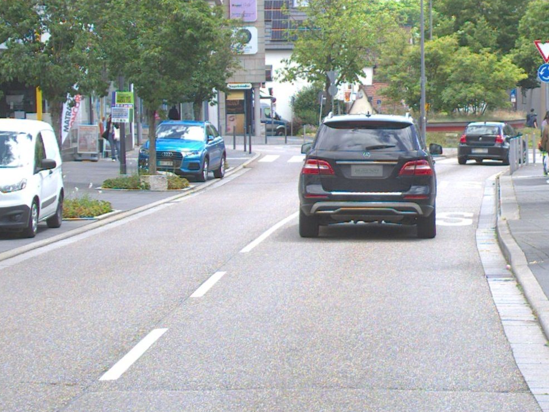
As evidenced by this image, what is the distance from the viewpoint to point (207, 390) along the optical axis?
11.7 metres

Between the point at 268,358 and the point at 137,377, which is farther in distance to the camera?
the point at 268,358

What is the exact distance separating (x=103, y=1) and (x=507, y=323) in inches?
743

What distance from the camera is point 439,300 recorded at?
17.5 m

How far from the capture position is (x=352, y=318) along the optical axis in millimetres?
15800

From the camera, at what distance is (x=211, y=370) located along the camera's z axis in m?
12.7

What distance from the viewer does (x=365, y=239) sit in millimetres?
25902

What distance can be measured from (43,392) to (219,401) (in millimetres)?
1242

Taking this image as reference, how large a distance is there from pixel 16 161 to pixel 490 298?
13.4m

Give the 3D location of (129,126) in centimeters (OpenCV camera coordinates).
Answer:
(-474, -259, 6256)

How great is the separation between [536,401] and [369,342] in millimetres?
3036

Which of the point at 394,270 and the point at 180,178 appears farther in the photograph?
the point at 180,178

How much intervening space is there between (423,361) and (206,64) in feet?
111

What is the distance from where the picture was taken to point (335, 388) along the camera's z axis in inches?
457

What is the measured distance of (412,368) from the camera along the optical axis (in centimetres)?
1260

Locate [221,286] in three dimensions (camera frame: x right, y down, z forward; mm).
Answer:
(-529, 795, 18949)

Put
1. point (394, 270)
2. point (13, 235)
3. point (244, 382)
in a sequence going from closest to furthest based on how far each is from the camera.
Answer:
point (244, 382) < point (394, 270) < point (13, 235)

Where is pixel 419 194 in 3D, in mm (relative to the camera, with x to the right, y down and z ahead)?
(1944, -153, 25383)

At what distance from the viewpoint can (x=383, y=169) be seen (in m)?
25.5

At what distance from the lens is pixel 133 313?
16531 mm

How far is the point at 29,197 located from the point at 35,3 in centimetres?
746

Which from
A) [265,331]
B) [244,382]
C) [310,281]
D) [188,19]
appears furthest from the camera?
[188,19]

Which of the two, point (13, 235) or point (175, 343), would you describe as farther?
point (13, 235)
